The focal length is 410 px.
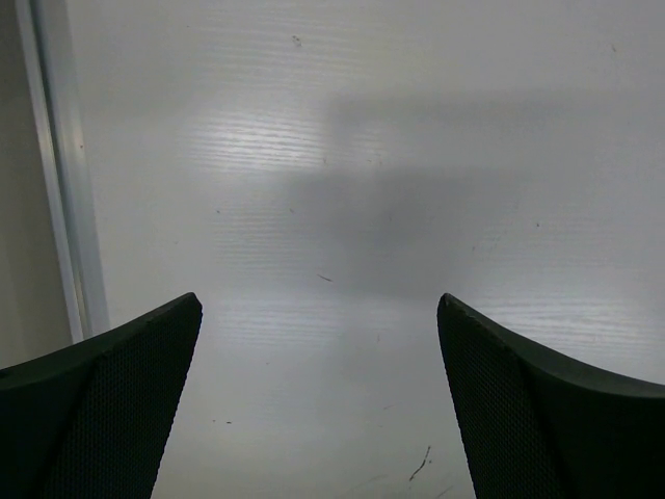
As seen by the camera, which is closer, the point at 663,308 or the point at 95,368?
the point at 95,368

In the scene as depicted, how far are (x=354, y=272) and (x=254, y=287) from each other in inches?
3.11

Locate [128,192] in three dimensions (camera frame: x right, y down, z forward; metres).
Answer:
(-0.151, -0.045, 0.299)

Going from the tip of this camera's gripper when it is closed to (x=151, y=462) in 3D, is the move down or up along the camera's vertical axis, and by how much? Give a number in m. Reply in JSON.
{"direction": "down", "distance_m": 0.039}

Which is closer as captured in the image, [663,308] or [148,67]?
[148,67]

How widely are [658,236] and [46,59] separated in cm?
46.2

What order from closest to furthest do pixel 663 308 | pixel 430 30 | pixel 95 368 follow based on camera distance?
pixel 95 368 < pixel 430 30 < pixel 663 308

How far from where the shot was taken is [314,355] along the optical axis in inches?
13.09

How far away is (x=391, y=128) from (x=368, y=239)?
0.081m

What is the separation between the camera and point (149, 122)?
0.938 feet

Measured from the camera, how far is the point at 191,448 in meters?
0.358

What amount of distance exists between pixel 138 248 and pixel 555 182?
1.031 feet

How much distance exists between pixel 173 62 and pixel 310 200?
13.2cm

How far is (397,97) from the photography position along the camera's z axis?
0.920 ft

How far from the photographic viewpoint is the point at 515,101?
0.281 meters

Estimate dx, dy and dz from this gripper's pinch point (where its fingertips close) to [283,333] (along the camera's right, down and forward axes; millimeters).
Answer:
(-34, 47, 178)

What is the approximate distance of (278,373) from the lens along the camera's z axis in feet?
1.107

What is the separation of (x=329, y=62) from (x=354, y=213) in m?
0.105

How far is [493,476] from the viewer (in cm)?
9.5

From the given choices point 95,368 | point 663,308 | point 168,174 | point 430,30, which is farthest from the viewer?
point 663,308

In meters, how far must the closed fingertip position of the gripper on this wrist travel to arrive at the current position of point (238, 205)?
0.172

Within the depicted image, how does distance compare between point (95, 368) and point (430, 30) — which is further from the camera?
point (430, 30)

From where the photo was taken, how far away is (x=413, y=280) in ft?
1.033

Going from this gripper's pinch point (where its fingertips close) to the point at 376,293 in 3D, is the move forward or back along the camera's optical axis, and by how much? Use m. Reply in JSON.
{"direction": "forward", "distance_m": 0.169}

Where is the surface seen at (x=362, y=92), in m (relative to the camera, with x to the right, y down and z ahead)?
(0.020, -0.111, 0.280)

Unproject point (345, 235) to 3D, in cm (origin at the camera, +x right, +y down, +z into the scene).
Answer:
(1.0, -1.3, 30.6)

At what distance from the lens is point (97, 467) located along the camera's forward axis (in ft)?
0.276
